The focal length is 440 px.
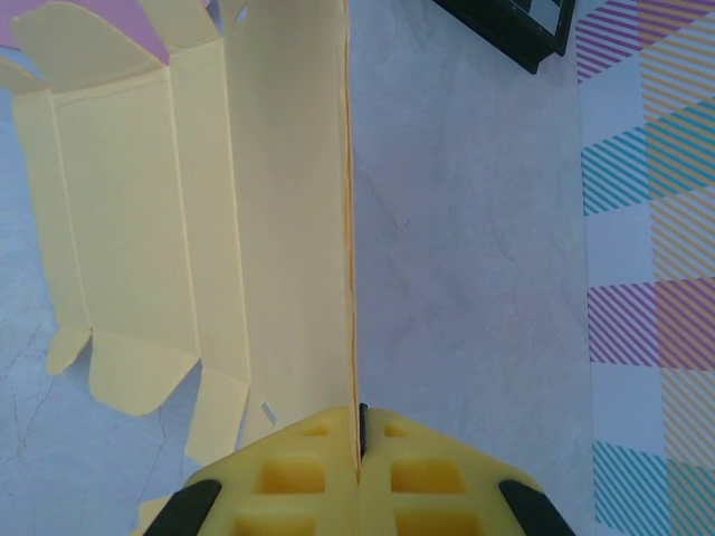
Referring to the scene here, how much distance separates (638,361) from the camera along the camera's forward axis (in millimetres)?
461

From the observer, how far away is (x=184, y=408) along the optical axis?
322 millimetres

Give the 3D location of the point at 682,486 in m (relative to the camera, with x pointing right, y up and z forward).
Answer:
(0.314, -0.207, 0.415)

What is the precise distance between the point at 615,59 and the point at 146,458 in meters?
0.632

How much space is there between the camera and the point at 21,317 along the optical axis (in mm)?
286

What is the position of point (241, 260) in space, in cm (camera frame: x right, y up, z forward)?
(-4.0, 0.3, 16.1)

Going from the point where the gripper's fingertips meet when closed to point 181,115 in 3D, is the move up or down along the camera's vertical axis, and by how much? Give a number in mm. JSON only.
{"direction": "up", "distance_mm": 95}

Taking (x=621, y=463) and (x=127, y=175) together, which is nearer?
(x=127, y=175)

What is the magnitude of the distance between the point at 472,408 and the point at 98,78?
399 mm

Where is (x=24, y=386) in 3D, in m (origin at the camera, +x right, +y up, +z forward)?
(-0.213, -0.076, 0.283)

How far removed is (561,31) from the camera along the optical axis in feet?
1.613

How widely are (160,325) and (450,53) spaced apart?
425 millimetres

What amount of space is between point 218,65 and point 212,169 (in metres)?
0.036

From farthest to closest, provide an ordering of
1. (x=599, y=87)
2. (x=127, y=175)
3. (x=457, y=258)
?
(x=599, y=87), (x=457, y=258), (x=127, y=175)

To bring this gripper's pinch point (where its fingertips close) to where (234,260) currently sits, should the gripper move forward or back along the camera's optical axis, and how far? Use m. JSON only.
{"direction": "forward", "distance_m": 0.072}

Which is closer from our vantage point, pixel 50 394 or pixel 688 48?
pixel 50 394

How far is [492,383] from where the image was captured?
0.446m

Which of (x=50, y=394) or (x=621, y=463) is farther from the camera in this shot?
(x=621, y=463)

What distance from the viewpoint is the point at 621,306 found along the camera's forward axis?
1.586 ft

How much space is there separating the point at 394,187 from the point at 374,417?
356mm

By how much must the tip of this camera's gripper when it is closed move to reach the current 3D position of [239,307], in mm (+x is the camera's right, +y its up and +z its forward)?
(-44, 21, 74)

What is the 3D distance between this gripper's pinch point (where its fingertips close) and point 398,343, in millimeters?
316

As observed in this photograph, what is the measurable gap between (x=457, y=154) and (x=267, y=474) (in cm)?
43.9

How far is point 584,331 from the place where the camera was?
512 millimetres

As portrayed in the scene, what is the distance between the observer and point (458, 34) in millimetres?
481

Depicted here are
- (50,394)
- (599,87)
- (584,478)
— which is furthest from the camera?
(599,87)

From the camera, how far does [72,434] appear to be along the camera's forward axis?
0.291 metres
